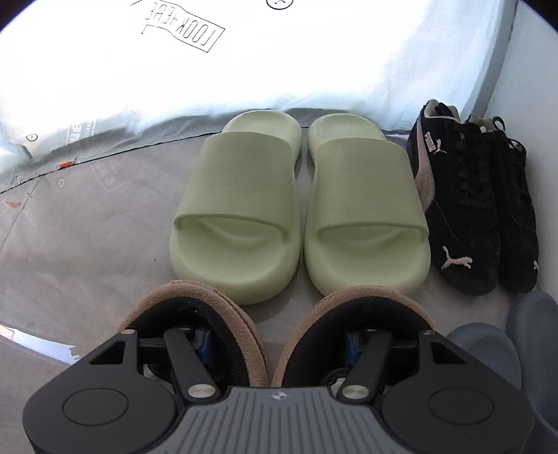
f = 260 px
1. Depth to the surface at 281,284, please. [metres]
Its depth is about 0.187 metres.
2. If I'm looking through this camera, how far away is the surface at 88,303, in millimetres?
Approximately 209 millimetres.
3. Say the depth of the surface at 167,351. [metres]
It's about 0.076 metres away.
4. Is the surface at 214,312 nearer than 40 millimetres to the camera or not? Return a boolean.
False
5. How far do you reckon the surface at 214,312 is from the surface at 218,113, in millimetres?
Approximately 310 millimetres.
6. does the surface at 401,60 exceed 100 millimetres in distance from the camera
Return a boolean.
True
